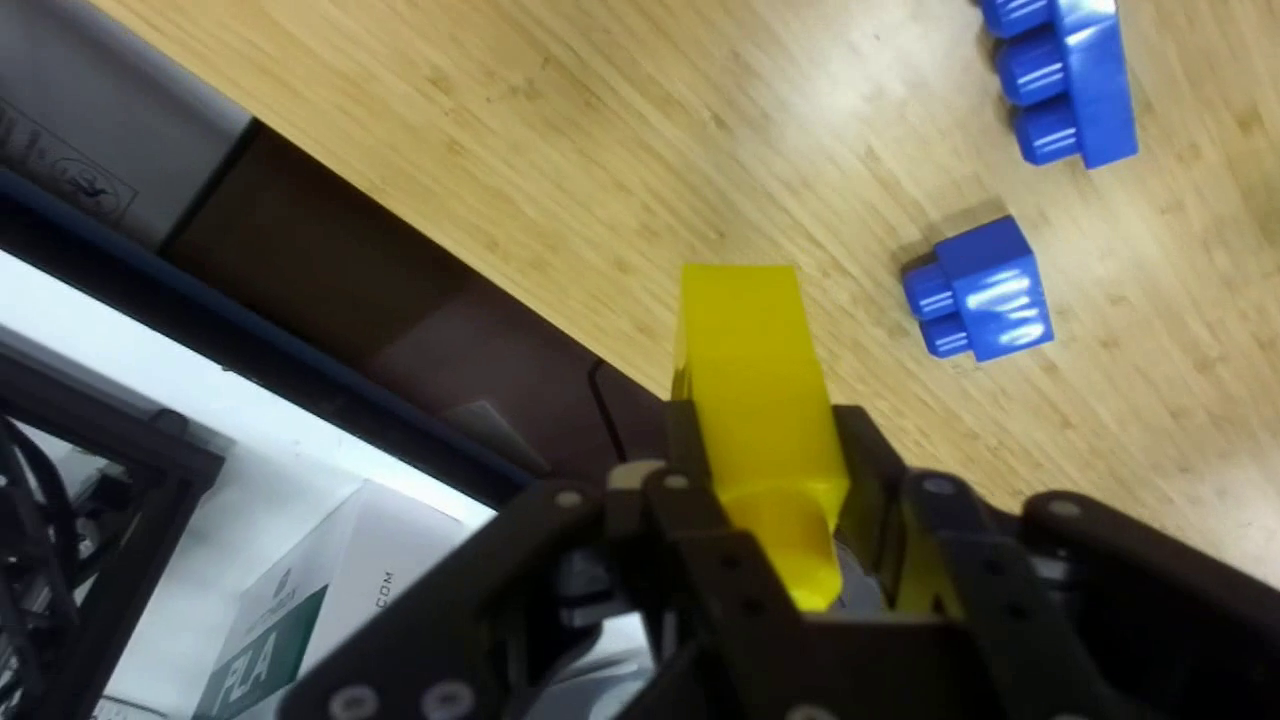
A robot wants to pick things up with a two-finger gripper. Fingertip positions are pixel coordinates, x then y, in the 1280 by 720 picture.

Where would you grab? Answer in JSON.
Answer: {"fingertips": [[892, 312], [1052, 258]]}

